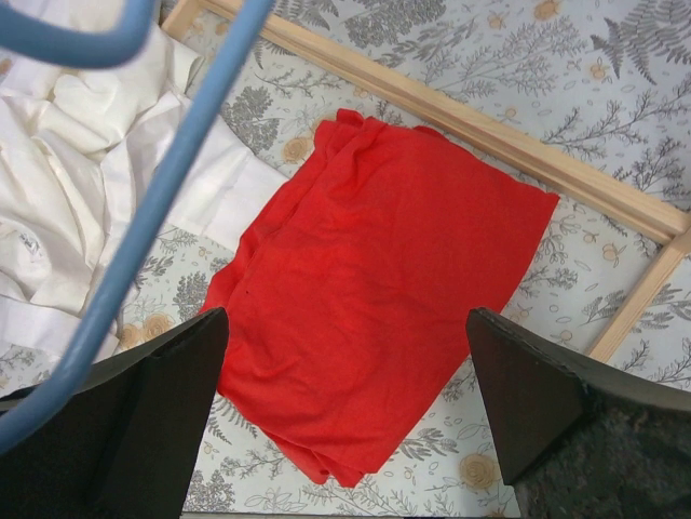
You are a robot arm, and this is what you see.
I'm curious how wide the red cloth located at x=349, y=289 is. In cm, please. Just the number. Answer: 24.4
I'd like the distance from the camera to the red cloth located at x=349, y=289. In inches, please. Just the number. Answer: 15.0
